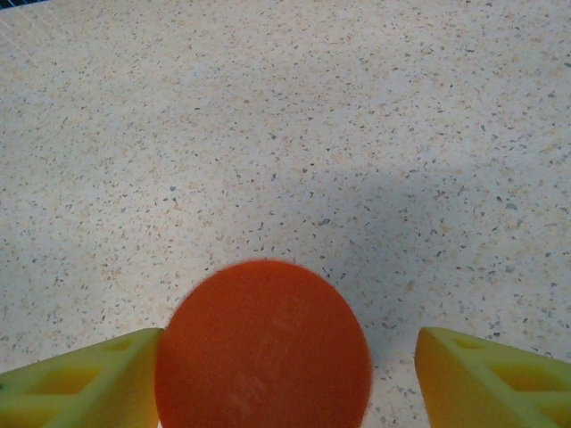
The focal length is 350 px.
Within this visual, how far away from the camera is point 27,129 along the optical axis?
0.990ft

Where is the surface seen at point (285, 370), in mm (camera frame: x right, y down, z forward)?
(0, 33, 76)

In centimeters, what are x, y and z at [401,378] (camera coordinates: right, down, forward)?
(5.5, 7.7, 16.5)

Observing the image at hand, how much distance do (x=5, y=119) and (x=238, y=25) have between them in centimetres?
22.8

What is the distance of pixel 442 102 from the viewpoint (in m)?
0.223

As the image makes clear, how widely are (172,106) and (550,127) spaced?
257 mm

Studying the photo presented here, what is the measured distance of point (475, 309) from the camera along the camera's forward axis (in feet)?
0.560

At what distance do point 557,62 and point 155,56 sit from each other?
0.302m

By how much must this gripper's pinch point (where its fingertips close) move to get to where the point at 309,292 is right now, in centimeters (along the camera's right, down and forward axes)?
(0.4, -1.7, -1.1)

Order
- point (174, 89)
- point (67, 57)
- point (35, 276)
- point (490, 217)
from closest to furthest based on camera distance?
point (490, 217), point (35, 276), point (174, 89), point (67, 57)

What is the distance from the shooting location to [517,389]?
0.072 meters

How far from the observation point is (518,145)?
0.658ft

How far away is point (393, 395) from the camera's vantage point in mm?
163

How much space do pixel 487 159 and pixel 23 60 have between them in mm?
427

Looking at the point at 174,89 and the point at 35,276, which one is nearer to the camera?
the point at 35,276

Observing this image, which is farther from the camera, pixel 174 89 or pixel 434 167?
pixel 174 89

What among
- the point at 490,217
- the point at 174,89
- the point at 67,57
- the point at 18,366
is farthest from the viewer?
the point at 67,57

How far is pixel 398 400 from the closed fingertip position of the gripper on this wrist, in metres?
0.100

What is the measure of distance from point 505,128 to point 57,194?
31.2 cm

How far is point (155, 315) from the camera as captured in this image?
206 millimetres

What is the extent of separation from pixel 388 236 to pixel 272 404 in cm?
13.8

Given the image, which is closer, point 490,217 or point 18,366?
point 490,217

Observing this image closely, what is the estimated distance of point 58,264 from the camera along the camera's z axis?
9.29 inches

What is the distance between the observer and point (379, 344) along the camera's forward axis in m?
0.174

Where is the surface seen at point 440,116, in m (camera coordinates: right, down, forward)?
(0.097, -0.064, 0.220)

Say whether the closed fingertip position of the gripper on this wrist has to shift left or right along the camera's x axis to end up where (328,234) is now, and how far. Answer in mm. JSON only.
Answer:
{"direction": "right", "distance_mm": 23}

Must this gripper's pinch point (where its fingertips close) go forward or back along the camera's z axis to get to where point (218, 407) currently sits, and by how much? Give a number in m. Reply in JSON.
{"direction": "back", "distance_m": 0.017}
